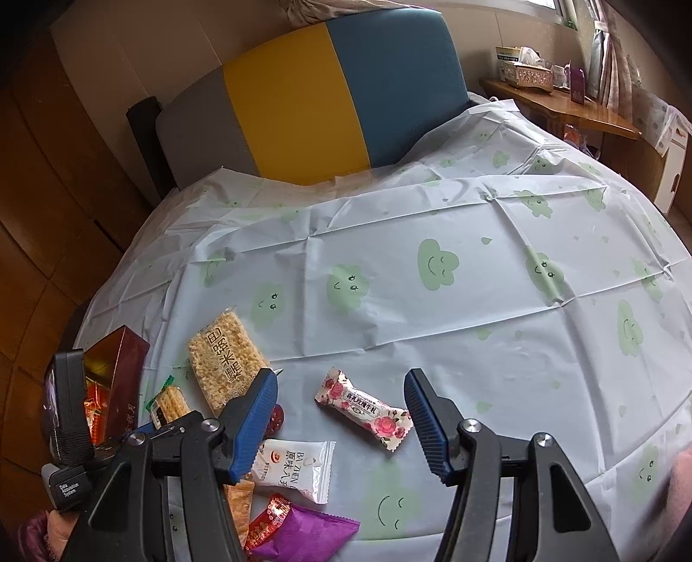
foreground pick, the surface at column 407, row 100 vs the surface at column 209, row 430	surface at column 209, row 430
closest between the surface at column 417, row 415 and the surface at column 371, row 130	surface at column 417, row 415
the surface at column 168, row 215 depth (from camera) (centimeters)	64.4
